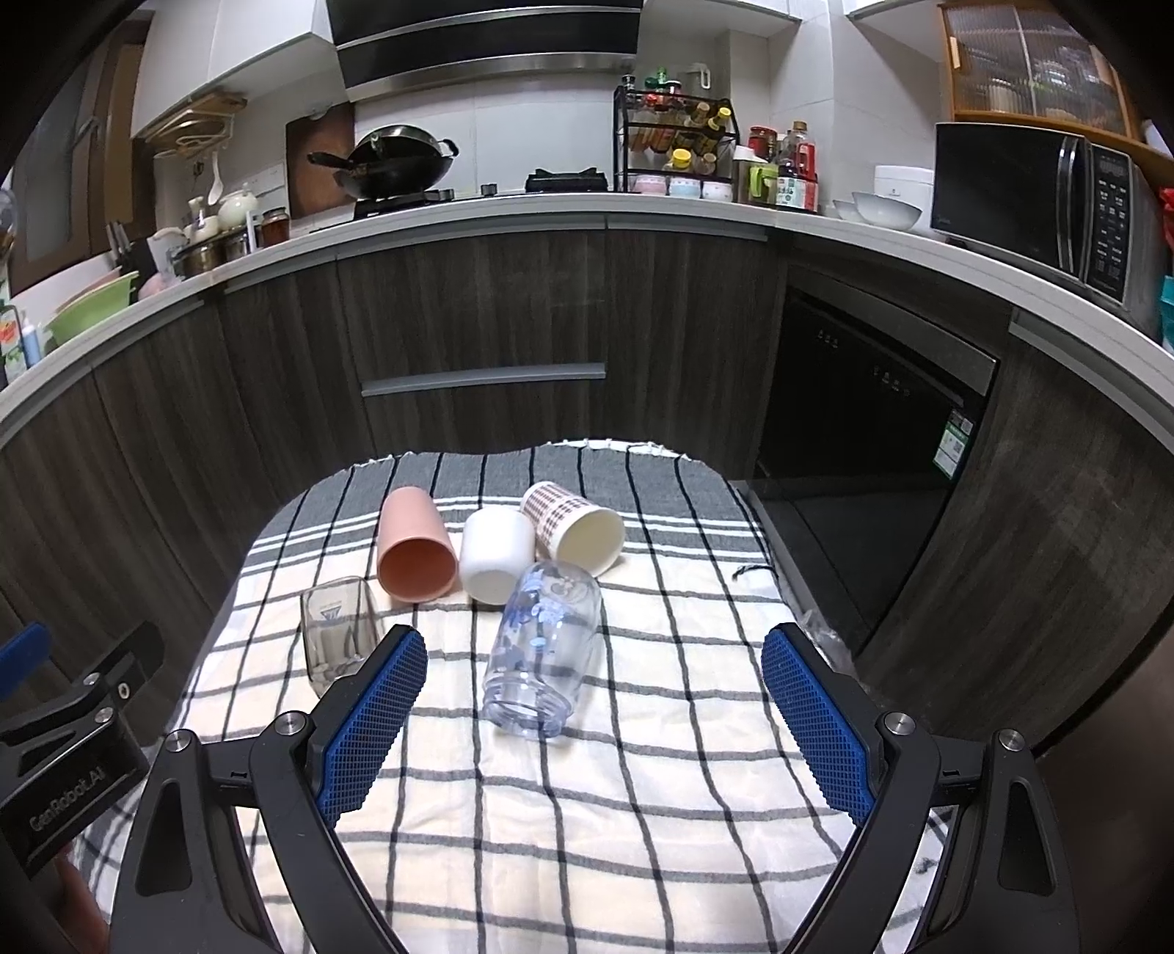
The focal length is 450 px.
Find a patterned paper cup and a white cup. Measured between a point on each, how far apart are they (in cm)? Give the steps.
Patterned paper cup: pixel (580, 531), depth ≈ 38.5 cm
White cup: pixel (499, 534), depth ≈ 37.6 cm
Gap across the image ≈ 6.9 cm
Depth gap = 38.5 - 37.6 = 0.9 cm
Total distance = √(gap across the image² + depth gap²) = √(6.9² + 0.9²) = 7.0 cm
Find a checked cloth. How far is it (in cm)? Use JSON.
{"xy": [679, 823], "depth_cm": 23.5}
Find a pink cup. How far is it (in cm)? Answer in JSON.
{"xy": [417, 561], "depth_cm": 39.4}
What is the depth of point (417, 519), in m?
0.385
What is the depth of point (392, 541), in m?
0.350
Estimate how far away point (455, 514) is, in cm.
49.1
